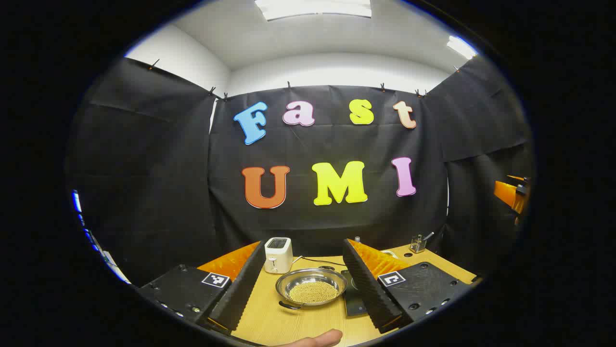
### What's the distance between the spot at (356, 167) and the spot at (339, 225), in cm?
44

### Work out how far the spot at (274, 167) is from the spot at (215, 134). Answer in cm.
58

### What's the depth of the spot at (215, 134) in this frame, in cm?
100

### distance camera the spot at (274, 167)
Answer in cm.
99

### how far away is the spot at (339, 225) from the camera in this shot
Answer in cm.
93

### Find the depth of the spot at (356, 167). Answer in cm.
98

